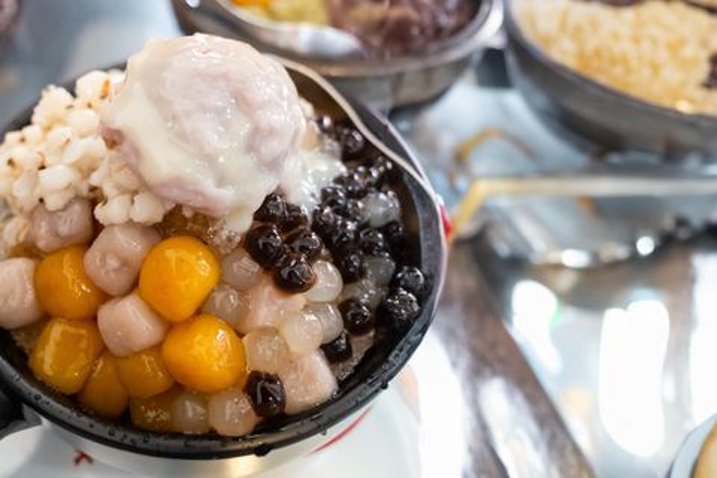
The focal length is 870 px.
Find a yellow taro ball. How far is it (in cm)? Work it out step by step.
Location: (178, 277)
Edge pixels: (157, 311), (200, 241)
Span in the image = √((200 - 157)² + (311 - 241)²) = 82 px
Physical span ≈ 2.4 cm
Distance from the camera = focal length × physical span / span in the image = 870 × 2.4 / 82 = 25.5 cm
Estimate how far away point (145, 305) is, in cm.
25.6
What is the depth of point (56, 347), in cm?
25.6
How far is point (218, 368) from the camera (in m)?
0.252
